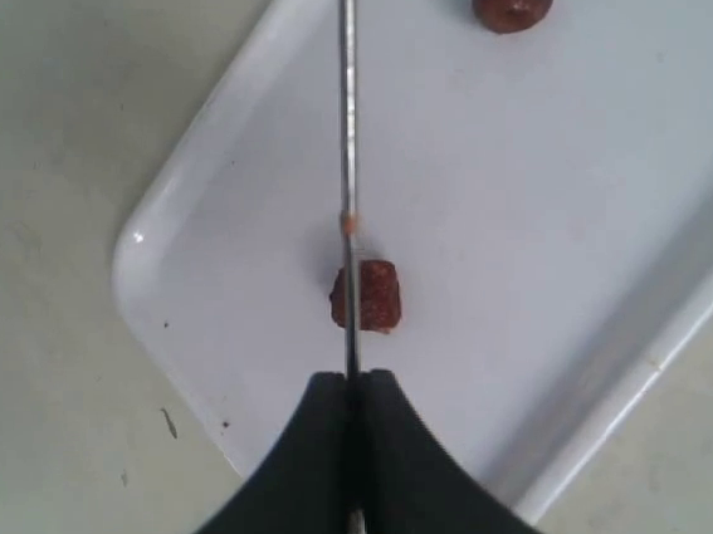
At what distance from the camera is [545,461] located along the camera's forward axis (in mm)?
176

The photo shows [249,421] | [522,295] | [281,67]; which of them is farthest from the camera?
[281,67]

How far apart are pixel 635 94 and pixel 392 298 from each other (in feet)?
0.310

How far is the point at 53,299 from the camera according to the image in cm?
29.6

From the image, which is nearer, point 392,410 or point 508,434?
point 392,410

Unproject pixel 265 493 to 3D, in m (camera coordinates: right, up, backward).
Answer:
(-0.011, -0.028, -0.078)

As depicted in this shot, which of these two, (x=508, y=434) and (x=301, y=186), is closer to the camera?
(x=508, y=434)

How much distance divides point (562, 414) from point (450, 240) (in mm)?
62

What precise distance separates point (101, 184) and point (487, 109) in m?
0.188

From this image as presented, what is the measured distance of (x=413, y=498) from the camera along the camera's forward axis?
0.249 feet

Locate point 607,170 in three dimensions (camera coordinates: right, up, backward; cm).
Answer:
(7.4, 2.9, -18.5)

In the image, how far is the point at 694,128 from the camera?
17.7 centimetres

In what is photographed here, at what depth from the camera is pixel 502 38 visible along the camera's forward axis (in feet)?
0.681

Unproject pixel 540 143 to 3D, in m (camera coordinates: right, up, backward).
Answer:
(0.058, 0.039, -0.196)

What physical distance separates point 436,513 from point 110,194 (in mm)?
259

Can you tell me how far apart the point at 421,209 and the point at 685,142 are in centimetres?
8.0

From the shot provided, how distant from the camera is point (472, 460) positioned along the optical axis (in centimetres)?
19.0

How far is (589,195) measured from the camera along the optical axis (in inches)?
7.35

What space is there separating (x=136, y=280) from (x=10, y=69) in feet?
0.574

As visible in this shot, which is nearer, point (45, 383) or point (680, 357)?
point (680, 357)

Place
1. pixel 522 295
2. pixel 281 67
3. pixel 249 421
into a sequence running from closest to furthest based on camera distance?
pixel 522 295 < pixel 249 421 < pixel 281 67

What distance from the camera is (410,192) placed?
214 millimetres

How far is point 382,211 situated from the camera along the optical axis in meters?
0.218
